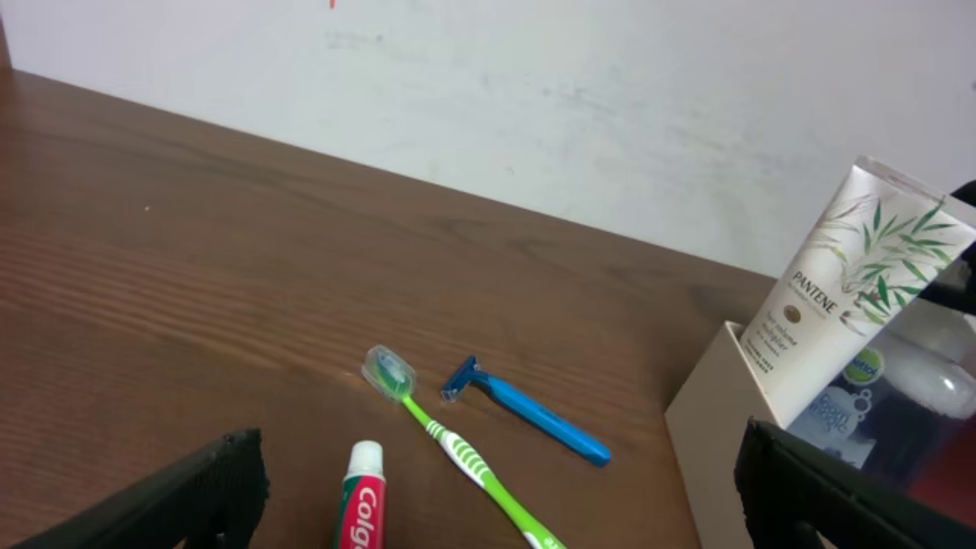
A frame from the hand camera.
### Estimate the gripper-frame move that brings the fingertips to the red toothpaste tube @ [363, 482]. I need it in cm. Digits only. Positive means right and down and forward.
(-6.2, +12.3, +10.0)

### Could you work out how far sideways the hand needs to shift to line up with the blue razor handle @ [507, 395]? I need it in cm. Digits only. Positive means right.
+1.0

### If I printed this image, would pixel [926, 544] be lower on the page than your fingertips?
yes

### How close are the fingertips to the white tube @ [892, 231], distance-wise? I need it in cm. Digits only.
24.5

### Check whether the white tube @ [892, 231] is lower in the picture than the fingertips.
no

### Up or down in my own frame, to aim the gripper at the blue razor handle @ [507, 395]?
down

